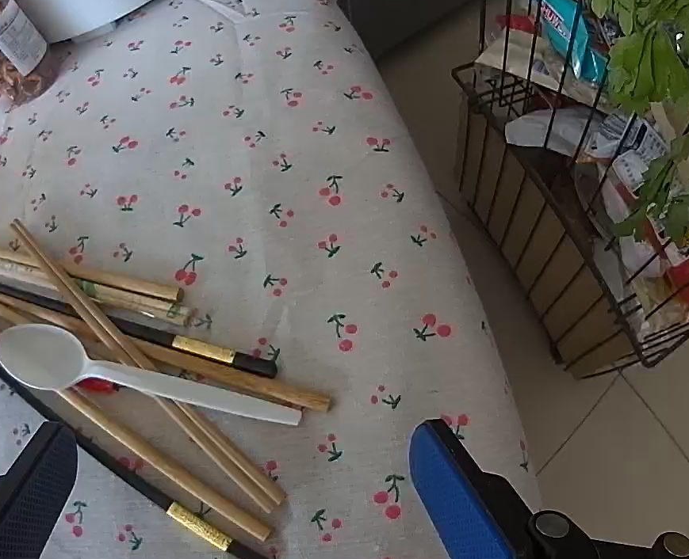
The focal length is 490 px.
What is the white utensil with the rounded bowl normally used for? It is normally used for scooping, stirring or eating food.
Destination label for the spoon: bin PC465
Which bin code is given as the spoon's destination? The spoon's destination is bin PC465.
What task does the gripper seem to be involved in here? Picking up or sorting utensils
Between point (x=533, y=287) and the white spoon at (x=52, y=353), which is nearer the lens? the white spoon at (x=52, y=353)
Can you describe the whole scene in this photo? A table covered with a pale, cherry-patterned cloth holds a pile of wooden and black chopsticks with a white spoon on top. To the right, a dark wire rack holding packages stands on a tiled floor, with green leaves hanging over it. Two gripper fingers, one dark and one blue, reach in from the bottom edge.
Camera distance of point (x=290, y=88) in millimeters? 290 mm
